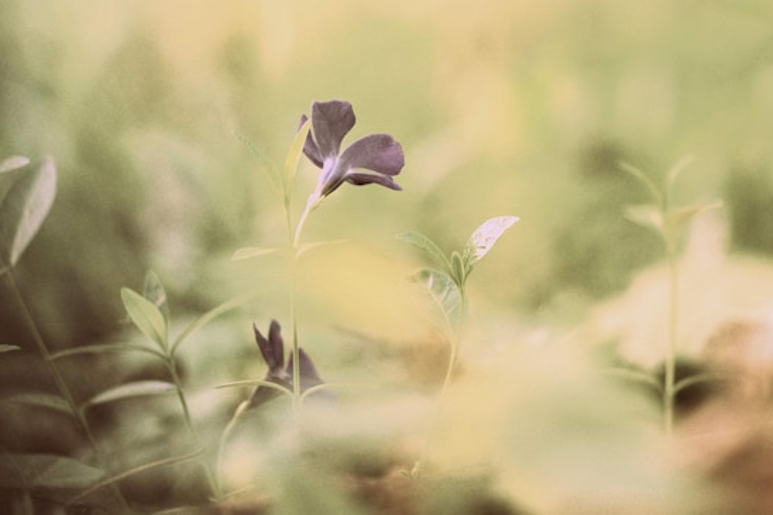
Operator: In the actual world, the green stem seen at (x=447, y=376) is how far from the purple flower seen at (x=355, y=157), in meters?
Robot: 0.061 m
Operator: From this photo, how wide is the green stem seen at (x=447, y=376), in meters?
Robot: 0.002 m
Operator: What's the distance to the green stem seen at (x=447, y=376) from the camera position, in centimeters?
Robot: 36.1 cm
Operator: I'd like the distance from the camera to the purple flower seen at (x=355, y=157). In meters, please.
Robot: 0.350 m
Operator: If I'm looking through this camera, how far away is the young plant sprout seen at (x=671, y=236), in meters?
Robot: 0.361 m
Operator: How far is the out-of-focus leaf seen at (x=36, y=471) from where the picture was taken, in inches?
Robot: 14.2 in
